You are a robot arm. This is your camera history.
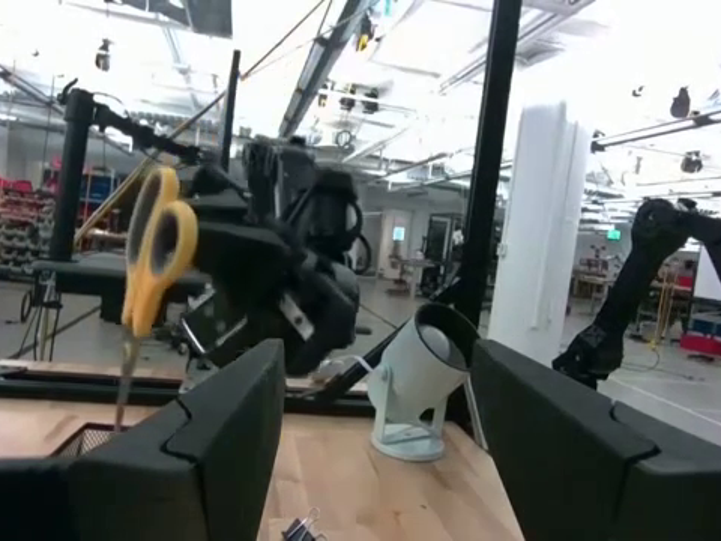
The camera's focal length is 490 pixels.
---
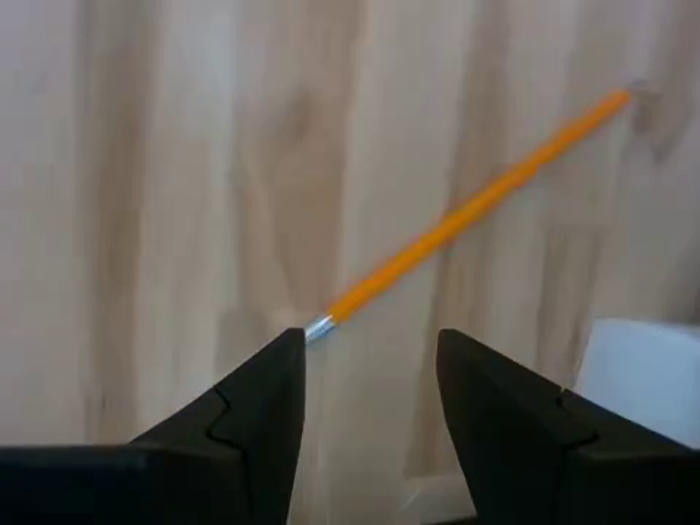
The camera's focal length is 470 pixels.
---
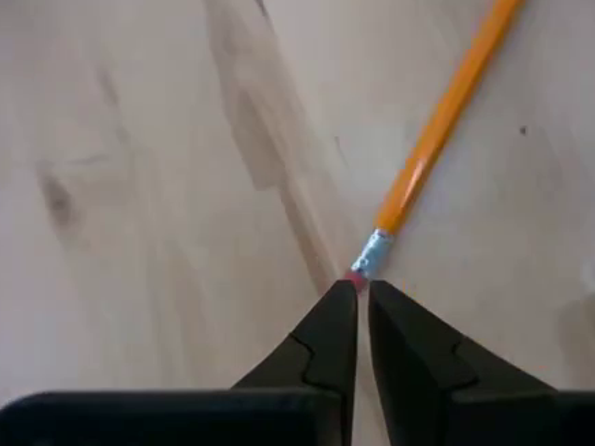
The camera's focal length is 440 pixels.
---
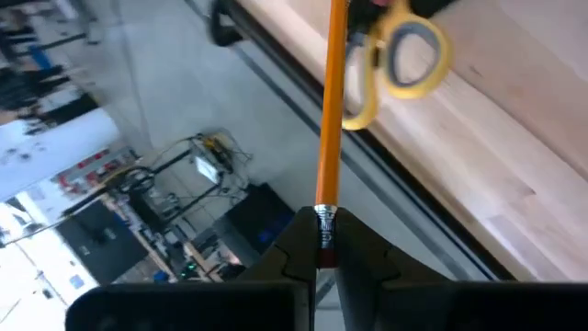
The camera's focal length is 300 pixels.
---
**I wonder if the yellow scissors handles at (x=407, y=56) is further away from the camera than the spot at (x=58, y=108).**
no

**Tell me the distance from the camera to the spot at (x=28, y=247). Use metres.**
~3.9 m

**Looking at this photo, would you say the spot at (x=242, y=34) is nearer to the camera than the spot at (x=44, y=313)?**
yes

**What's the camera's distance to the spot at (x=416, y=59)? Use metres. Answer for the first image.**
~4.6 m

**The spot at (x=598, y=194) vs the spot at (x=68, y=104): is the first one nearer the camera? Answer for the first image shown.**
no

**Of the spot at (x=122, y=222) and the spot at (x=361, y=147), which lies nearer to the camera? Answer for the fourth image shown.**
the spot at (x=361, y=147)

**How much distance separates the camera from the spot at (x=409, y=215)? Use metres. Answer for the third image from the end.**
~0.2 m

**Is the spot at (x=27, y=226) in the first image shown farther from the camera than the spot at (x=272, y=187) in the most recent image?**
yes

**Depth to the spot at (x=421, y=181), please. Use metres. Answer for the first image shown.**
~5.2 m

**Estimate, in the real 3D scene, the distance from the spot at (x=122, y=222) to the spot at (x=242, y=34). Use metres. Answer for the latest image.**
~3.1 m

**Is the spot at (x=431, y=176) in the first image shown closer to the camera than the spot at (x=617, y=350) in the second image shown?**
no

